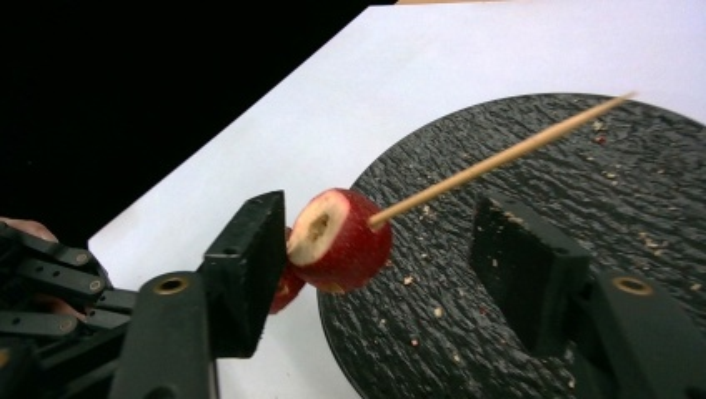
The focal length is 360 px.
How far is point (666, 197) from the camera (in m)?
0.16
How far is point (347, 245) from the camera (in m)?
0.09
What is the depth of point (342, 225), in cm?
9.2
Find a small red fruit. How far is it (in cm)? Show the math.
Location: (338, 250)
Opposite edges: (308, 281), (371, 202)
Size in pixels = √((371 - 308)² + (281 - 202)²) = 101 px
Real size ≈ 2.7 cm
Distance = focal length × real size / size in pixels = 360 × 2.7 / 101 = 9.6 cm
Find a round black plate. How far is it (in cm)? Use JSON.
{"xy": [611, 183], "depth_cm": 18.0}
